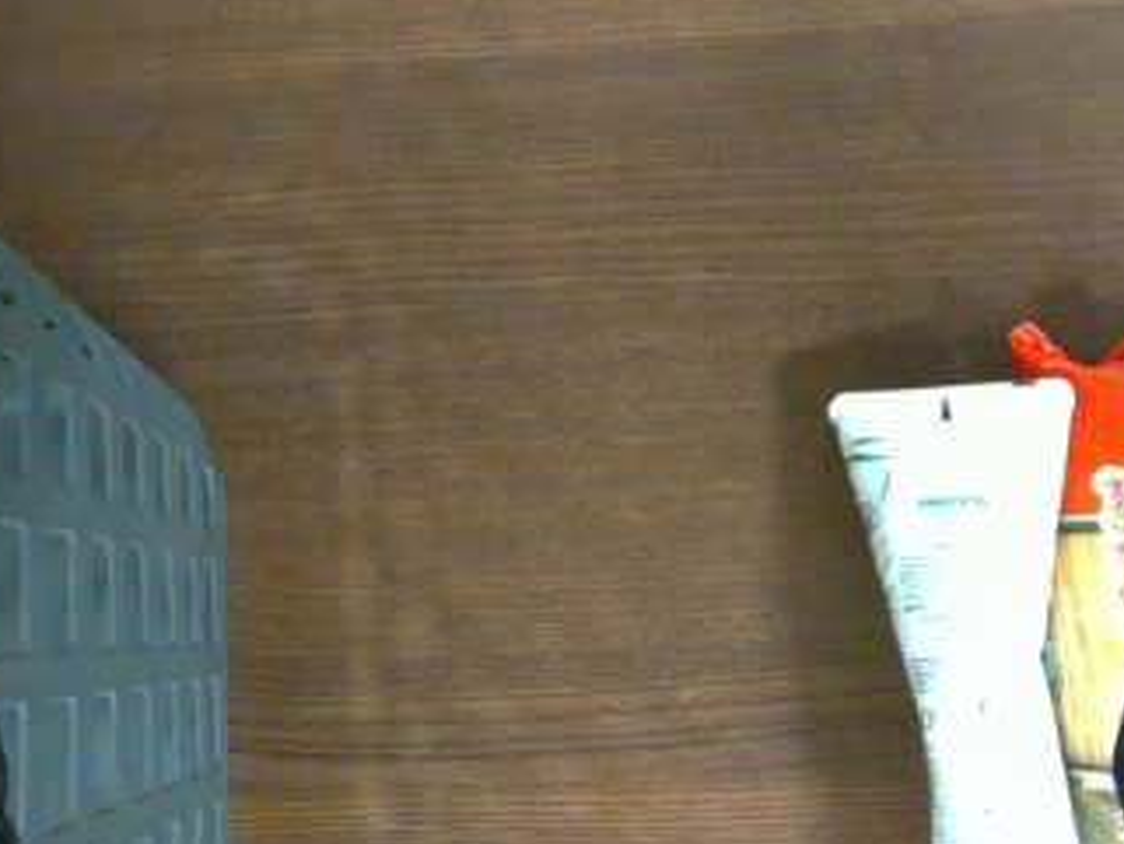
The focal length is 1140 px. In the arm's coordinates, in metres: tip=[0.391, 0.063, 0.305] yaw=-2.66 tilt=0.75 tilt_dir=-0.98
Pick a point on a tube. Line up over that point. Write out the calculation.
Tube: pixel (957, 453)
Where the gripper would land: (659, 676)
Error right in the picture ≈ 0.100 m
Error up in the picture ≈ 0.071 m
Picture right, in the arm's axes = (cos(yaw), sin(yaw)) = (cos(-2.66), sin(-2.66)) = (-0.886, -0.463)
Picture up, in the arm's axes = (-sin(yaw), cos(yaw)) = (0.463, -0.886)
Move = error right * picture right + error up * picture up = 0.100 * (-0.886, -0.463) + 0.071 * (0.463, -0.886) = (-0.056, -0.109) m
New position = tip + move = (0.391, 0.063) + (-0.056, -0.109) = (0.335, -0.046) m
Length of the move = sqrt((-0.056)^2 + (-0.109)^2) = 0.123 m
Lined up already (within 0.02 m)? 0.123 >= 0.02, so no
